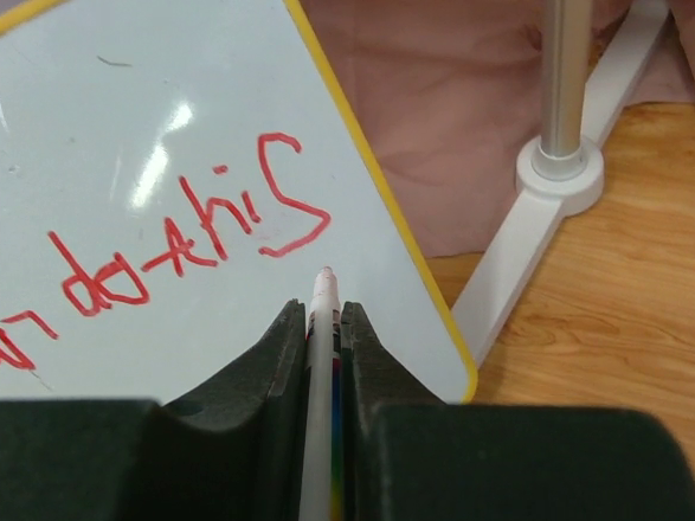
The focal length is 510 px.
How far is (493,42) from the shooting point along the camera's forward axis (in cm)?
36.6

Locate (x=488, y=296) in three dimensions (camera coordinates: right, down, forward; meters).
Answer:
(0.090, 0.023, 0.327)

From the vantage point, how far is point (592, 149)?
0.343 m

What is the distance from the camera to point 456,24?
347mm

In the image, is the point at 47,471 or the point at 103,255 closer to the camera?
the point at 47,471

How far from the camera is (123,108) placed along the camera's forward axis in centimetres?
21.5

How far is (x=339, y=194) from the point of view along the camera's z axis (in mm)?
245

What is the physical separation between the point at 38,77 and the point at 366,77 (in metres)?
0.244

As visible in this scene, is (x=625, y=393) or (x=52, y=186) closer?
(x=52, y=186)

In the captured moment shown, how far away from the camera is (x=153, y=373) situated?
0.833 ft

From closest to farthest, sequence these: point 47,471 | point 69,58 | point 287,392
point 47,471
point 287,392
point 69,58

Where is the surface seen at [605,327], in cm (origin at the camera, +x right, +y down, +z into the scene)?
(16.1, 4.2, 31.7)

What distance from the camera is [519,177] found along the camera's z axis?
35.7cm

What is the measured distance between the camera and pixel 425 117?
1.365 feet

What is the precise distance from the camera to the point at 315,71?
22.5cm

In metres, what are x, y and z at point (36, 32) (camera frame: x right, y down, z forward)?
(-0.125, -0.092, 0.201)

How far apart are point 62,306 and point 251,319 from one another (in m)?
0.087

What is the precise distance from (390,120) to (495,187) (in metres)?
0.107

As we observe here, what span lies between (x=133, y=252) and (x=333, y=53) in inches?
8.71

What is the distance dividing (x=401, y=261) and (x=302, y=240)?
0.053 metres

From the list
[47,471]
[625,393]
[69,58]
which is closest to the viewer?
[47,471]

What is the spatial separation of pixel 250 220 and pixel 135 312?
7.0cm
